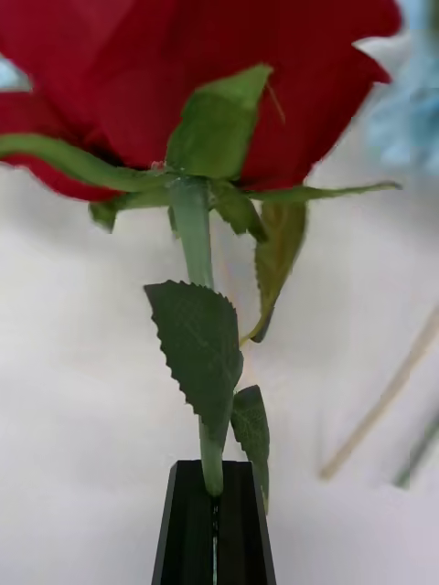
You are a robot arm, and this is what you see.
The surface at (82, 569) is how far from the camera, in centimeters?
19.3cm
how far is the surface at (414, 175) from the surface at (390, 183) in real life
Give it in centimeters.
1.6cm
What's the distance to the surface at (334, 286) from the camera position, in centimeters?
20.7cm
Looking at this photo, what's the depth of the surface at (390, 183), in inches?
8.2in
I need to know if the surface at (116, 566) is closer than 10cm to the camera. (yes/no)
no
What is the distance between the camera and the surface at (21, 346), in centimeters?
18.6cm
